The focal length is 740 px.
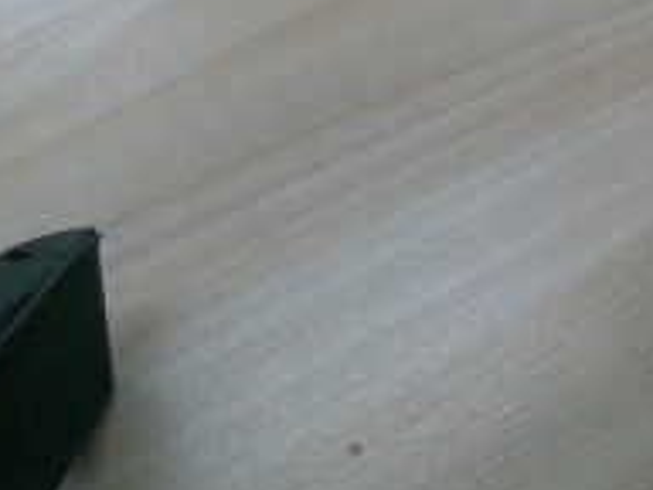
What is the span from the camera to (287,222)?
114 millimetres

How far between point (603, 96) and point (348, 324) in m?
0.060

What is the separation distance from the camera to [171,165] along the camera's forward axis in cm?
11.9

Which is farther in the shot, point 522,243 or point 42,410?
point 522,243

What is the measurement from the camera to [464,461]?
98 millimetres

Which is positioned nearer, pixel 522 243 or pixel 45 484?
pixel 45 484

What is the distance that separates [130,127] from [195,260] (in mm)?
27

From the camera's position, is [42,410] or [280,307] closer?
[42,410]

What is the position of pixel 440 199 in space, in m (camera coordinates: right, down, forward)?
(0.018, -0.007, 0.115)

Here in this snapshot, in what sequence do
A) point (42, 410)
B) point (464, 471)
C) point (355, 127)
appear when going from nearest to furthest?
1. point (42, 410)
2. point (464, 471)
3. point (355, 127)

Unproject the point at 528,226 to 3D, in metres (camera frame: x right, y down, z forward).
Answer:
(0.031, -0.003, 0.113)

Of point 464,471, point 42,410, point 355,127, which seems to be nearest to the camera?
point 42,410

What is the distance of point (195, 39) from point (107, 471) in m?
0.073

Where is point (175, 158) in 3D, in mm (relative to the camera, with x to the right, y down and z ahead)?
(-24, -14, 119)

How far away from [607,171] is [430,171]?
0.029m

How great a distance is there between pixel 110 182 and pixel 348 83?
0.042m

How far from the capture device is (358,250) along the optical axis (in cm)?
11.2

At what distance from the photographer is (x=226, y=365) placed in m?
0.105

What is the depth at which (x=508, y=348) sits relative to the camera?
0.105 meters

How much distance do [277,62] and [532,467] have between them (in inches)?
3.02

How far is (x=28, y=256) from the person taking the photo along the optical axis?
81 millimetres

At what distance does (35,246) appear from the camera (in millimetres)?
83

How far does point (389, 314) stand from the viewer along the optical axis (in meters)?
0.107
